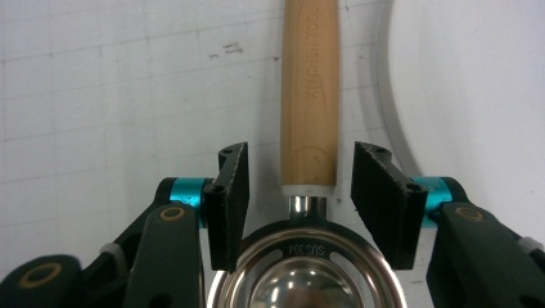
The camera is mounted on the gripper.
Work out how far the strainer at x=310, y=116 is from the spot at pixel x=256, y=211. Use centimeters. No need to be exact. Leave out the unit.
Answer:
5
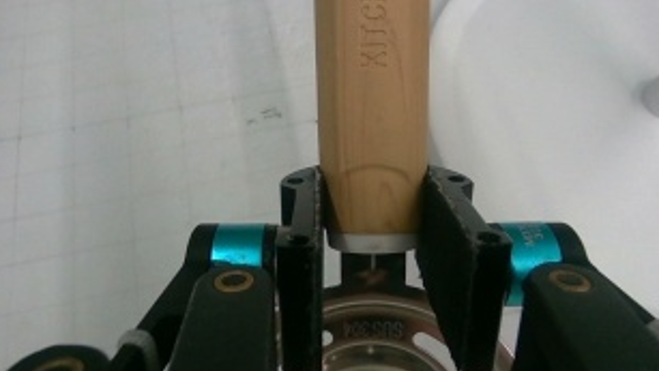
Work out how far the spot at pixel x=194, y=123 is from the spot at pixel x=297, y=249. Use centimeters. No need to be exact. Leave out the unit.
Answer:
15
